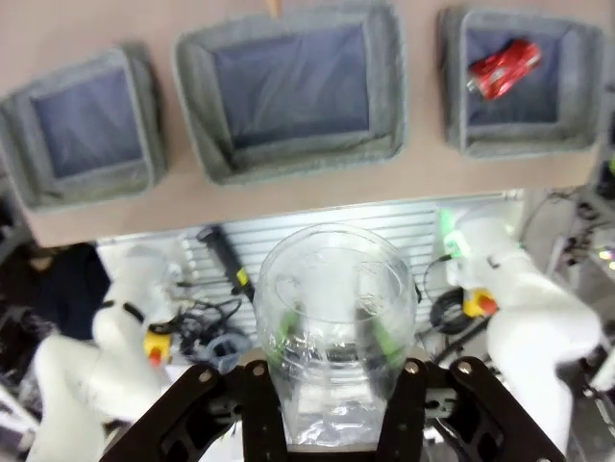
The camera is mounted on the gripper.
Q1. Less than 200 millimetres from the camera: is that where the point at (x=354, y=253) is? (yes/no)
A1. Yes.

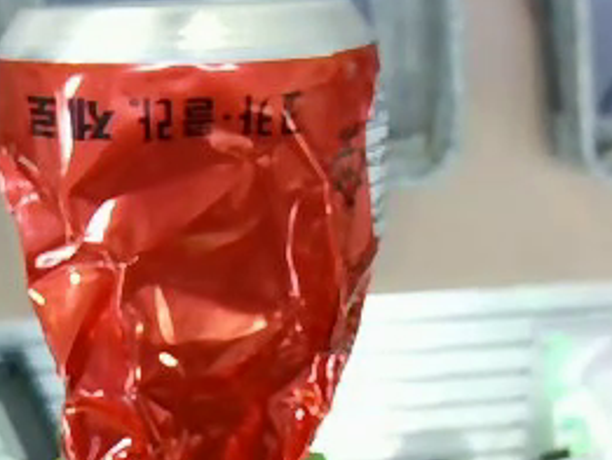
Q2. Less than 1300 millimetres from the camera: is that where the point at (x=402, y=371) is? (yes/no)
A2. Yes.

